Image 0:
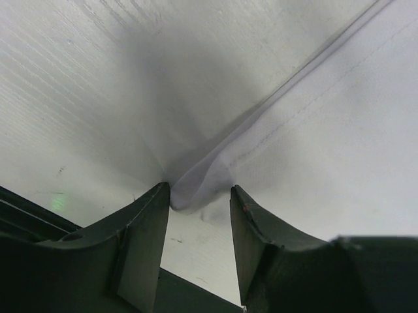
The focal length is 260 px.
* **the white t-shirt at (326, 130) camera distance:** 12.8 cm.
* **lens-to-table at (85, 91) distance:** 11.0 cm.
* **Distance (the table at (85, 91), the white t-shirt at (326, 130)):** 11.5 cm.
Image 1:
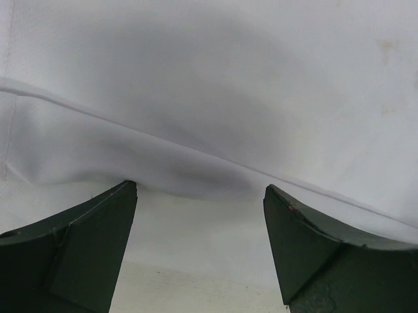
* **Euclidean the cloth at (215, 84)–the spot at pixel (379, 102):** 11.6 cm.
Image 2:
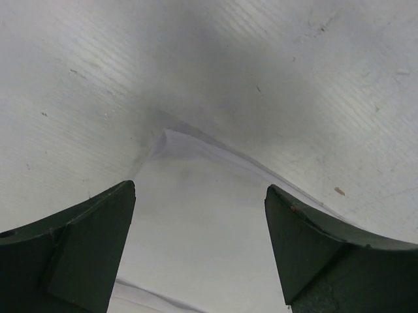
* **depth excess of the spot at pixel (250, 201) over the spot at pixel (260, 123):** 3.6 cm.
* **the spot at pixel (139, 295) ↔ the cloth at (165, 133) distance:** 20.1 cm.
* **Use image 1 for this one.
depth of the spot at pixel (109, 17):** 11.6 cm.
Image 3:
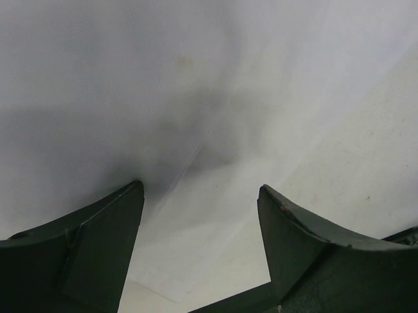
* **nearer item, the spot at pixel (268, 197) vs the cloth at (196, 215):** The spot at pixel (268, 197).
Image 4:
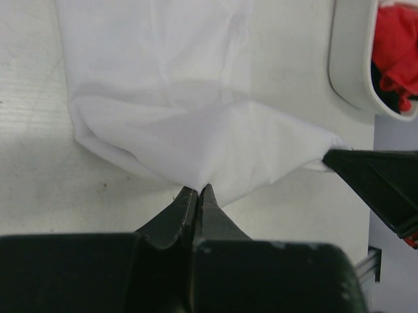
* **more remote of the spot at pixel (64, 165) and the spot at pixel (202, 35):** The spot at pixel (202, 35).
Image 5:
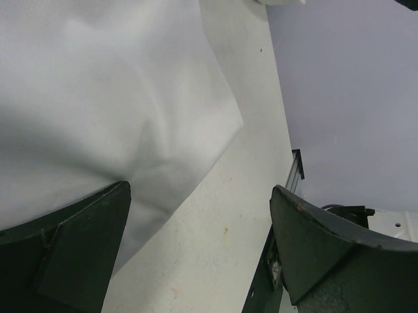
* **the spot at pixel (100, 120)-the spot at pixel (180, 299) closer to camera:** The spot at pixel (100, 120).
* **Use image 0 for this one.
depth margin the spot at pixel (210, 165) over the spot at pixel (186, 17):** 4.5 cm.
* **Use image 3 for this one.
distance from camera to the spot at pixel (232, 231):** 21.6 cm.
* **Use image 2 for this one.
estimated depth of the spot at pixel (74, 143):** 17.3 cm.
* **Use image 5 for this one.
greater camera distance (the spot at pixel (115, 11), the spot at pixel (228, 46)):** The spot at pixel (228, 46).
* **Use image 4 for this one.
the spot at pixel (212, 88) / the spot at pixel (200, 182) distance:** 20.0 cm.
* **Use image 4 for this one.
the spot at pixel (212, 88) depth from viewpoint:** 31.2 cm.
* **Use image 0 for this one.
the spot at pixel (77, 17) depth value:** 9.3 cm.
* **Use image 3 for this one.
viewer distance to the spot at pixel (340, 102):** 19.0 cm.
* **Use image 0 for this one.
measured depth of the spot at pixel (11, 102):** 11.2 cm.
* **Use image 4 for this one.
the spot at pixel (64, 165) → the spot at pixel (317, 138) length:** 22.5 cm.
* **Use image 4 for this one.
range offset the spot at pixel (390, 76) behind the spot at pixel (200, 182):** 27.3 cm.
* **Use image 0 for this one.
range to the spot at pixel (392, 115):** 12.4 cm.
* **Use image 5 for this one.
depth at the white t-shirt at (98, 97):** 13.8 cm.
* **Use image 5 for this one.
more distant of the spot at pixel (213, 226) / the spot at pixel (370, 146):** The spot at pixel (370, 146).
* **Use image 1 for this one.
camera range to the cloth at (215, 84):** 14.2 cm.
